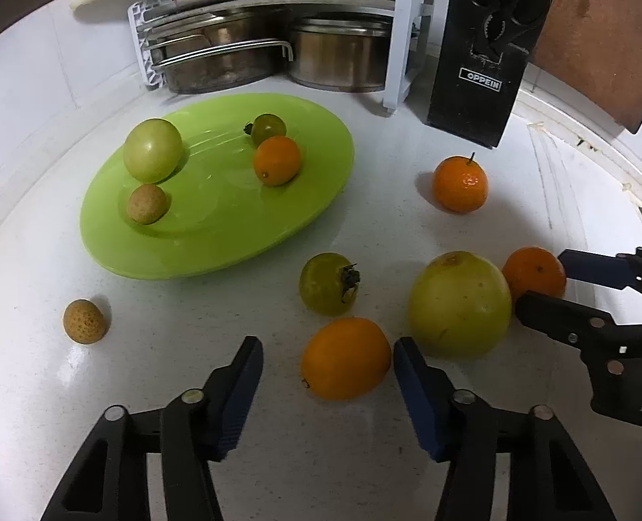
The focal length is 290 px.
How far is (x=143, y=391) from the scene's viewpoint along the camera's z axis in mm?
113

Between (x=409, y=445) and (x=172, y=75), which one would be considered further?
(x=172, y=75)

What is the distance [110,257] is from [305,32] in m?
0.300

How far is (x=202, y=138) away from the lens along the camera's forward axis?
0.763 feet

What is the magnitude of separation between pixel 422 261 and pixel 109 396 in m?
0.196

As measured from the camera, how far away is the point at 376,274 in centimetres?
15.5

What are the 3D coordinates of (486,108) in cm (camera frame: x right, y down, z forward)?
(16.0, -15.1, 21.5)

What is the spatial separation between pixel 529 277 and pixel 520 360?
0.047m

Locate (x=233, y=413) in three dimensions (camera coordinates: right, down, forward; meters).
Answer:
(-0.027, 0.046, 0.074)

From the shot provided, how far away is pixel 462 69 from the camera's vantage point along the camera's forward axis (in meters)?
0.200

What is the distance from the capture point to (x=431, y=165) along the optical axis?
218 millimetres

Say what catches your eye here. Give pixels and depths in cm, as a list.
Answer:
- white countertop (331, 487): 9.3 cm
- green plate (239, 243): 14.6 cm
- small orange citrus fruit (345, 359): 10.1 cm

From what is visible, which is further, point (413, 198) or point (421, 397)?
point (413, 198)

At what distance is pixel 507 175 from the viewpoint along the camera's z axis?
22.0 cm

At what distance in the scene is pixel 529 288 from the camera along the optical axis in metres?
0.119

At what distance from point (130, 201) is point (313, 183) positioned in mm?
125

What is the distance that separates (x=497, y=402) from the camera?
0.111 meters

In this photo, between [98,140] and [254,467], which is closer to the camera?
[254,467]
